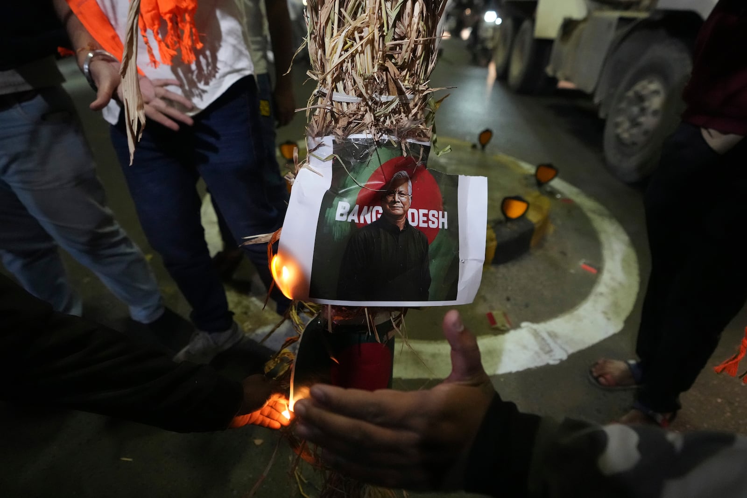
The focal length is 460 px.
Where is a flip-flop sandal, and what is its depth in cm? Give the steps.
Position in the image: (633, 371)
Opposite edges: (592, 383), (642, 373)
Span in the image = √((642 - 592)² + (383 - 373)²) = 51 px
True span ≈ 16.8 cm
Depth = focal length × true span / span in the image = 460 × 16.8 / 51 = 151.5 cm
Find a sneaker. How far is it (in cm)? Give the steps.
Position in the image: (209, 345)
Opposite edges: (174, 359), (243, 331)
Span in the image = √((243 - 174)² + (359 - 331)²) = 74 px
True span ≈ 24.5 cm
Depth = focal length × true span / span in the image = 460 × 24.5 / 74 = 152.3 cm
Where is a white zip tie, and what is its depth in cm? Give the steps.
Position in the image: (358, 99)
Opposite edges: (314, 93), (412, 99)
Span in the image = √((412 - 314)² + (99 - 93)²) = 98 px
True span ≈ 16.4 cm
Depth = focal length × true span / span in the image = 460 × 16.4 / 98 = 77.0 cm
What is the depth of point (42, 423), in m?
1.36
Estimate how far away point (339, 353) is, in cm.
94.8
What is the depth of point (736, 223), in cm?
105.0
